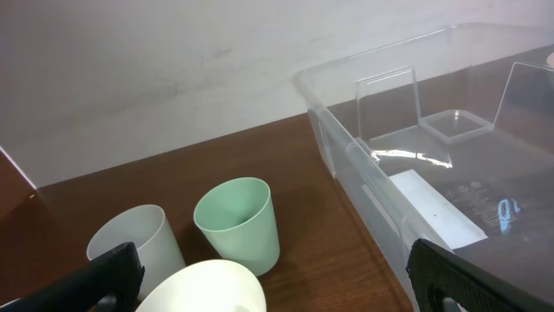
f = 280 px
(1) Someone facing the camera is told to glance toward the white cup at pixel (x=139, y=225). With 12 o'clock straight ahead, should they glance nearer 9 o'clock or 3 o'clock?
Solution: 3 o'clock
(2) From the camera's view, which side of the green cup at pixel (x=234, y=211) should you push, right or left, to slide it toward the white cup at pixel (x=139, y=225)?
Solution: right
